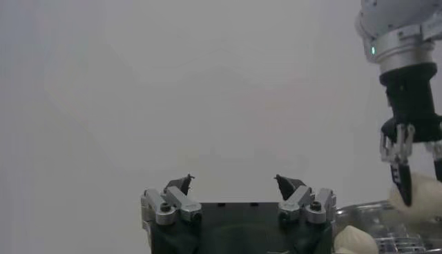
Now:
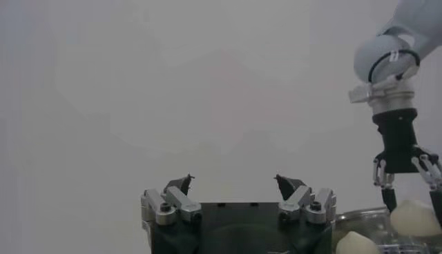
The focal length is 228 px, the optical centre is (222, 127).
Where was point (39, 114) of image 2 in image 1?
[38, 118]
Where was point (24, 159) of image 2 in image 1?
[24, 163]
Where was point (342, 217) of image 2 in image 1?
[339, 211]
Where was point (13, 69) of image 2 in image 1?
[10, 73]
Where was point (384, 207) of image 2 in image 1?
[381, 200]
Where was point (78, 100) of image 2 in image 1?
[76, 102]
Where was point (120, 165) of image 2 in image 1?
[120, 166]
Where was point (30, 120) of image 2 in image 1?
[29, 123]
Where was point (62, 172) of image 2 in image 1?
[62, 174]
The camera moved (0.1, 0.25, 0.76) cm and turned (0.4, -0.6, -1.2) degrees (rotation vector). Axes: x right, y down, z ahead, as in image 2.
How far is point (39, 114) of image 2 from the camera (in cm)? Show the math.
Match in image 1: (38, 118)
Lens distortion: small
Corrected for the turn = (38, 118) rotated by (-0.4, 0.6, 1.2) degrees = (42, 116)
Disparity in x = 42 - 39 = 3 px, too small to triangulate
Estimated depth ≈ 58.5 cm
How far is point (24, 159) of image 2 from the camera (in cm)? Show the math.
Match in image 1: (24, 163)
Lens distortion: small
Corrected for the turn = (24, 163) rotated by (-0.4, 0.6, 1.2) degrees = (27, 160)
Disparity in x = 27 - 24 = 3 px, too small to triangulate
Estimated depth ≈ 56.9 cm
